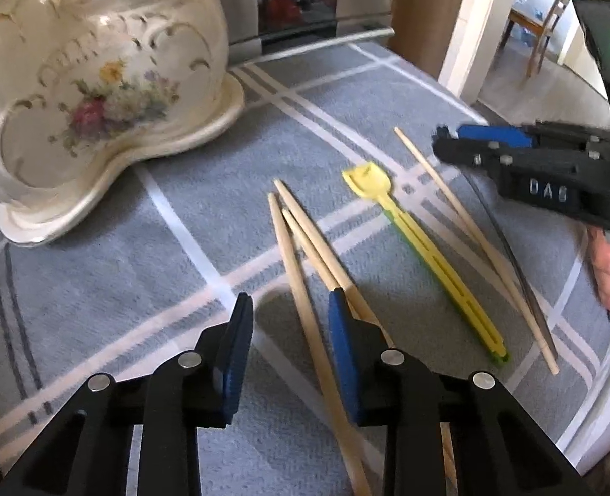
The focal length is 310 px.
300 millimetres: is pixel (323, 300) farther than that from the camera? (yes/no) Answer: no
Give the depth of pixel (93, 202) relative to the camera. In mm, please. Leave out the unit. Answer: 134
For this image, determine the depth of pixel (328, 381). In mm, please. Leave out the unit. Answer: 122
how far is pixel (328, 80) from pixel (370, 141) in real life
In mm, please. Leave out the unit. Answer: 80
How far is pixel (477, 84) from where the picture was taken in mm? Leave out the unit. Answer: 1036
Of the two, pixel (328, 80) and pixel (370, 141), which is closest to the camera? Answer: pixel (370, 141)
